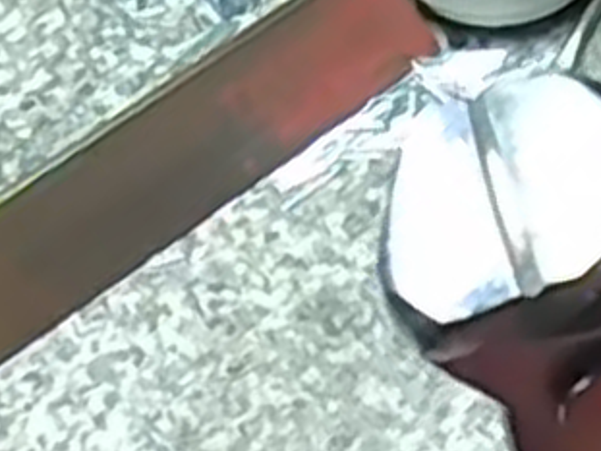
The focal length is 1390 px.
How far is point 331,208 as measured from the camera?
1.289 feet

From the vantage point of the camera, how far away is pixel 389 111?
0.407 metres

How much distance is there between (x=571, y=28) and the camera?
0.413 m

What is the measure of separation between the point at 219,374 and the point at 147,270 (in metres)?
0.041

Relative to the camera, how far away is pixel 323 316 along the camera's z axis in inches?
14.69

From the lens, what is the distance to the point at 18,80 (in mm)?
447

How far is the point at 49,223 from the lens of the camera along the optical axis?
39.0 cm

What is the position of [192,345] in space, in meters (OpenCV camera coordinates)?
(-0.028, 0.032, 0.376)

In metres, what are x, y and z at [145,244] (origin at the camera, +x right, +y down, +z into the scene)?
(-0.042, 0.005, 0.396)

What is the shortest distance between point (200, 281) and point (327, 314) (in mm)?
38

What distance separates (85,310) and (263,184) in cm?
6.0

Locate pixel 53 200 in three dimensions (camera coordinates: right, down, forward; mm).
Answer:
(-66, -7, 390)

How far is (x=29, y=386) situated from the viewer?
14.97 inches

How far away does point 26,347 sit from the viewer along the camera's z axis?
15.28 inches

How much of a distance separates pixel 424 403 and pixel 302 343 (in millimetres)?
38

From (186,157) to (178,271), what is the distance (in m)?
0.033

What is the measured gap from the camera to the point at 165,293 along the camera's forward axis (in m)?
0.387

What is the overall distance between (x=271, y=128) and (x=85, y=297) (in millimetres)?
70
